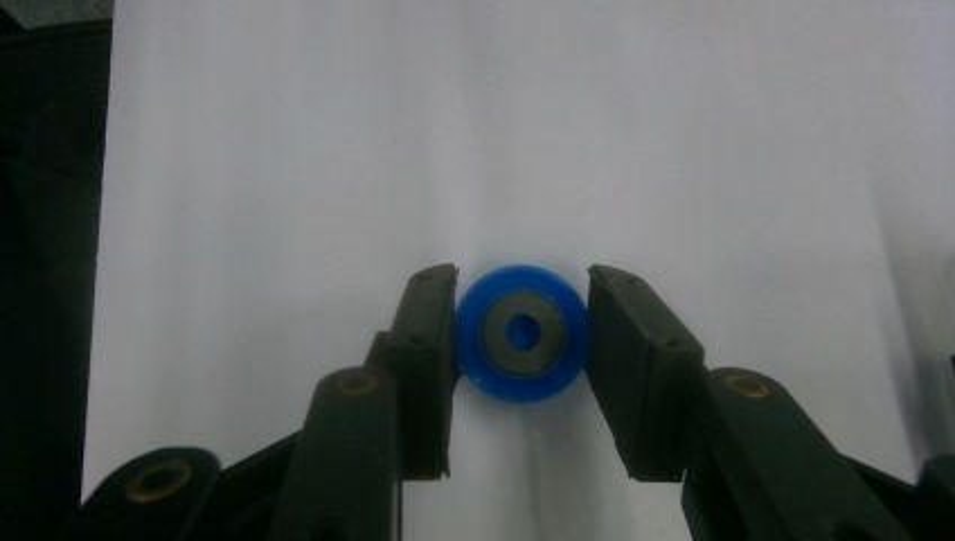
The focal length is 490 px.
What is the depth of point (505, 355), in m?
0.087
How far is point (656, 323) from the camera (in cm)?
7.3
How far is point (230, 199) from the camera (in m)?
0.125
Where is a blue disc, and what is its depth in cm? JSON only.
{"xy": [521, 309], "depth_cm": 8.7}
